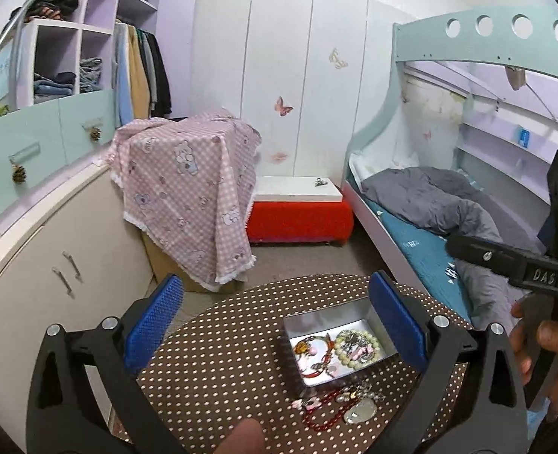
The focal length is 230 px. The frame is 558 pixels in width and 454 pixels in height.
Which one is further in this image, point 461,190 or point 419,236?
point 461,190

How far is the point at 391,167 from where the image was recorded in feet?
5.149

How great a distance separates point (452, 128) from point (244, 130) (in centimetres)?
179.0

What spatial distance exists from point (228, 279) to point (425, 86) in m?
1.916

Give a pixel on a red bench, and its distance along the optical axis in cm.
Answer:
[301,217], 143.3 cm

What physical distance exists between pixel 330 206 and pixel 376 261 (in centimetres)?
52.0

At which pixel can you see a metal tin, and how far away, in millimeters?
(312, 319), 278 millimeters

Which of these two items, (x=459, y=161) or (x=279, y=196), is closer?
(x=279, y=196)

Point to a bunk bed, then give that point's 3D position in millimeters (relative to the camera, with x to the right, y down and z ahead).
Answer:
(421,247), at (679, 108, 956)

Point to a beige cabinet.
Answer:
(49, 259)

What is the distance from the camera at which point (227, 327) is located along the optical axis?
1.016 feet

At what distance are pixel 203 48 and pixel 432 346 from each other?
5.340 ft

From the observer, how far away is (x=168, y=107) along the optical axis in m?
1.121

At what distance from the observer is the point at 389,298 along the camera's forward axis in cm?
9.0

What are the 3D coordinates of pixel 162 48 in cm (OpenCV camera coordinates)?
(-71.6, -107.0, 97.2)

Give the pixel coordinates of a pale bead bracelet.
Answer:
(357,343)

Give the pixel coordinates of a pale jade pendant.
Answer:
(359, 415)

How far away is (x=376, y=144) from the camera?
1556mm

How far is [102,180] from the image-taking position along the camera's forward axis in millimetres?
659

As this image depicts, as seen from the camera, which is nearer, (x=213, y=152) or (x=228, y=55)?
(x=213, y=152)

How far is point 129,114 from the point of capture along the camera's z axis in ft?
2.618

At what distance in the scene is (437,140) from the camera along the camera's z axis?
5.103 feet

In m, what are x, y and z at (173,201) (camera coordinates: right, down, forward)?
(-0.426, -0.100, 0.866)
